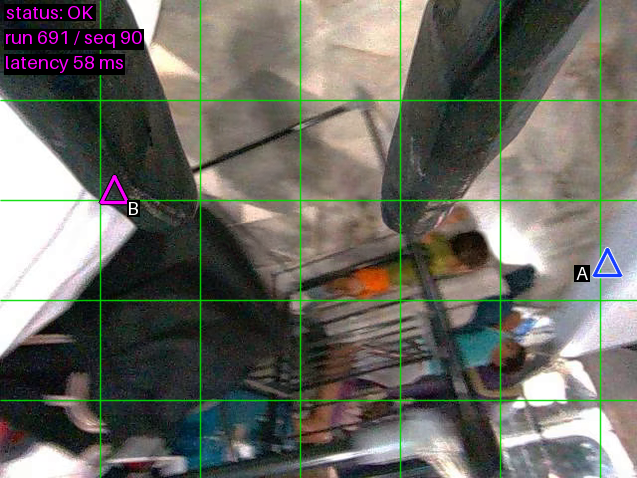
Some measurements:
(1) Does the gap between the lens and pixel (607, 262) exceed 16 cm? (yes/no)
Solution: Yes.
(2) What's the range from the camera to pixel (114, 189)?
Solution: Roughly 7.3 cm.
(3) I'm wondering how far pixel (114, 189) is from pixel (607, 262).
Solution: Roughly 45.9 cm.
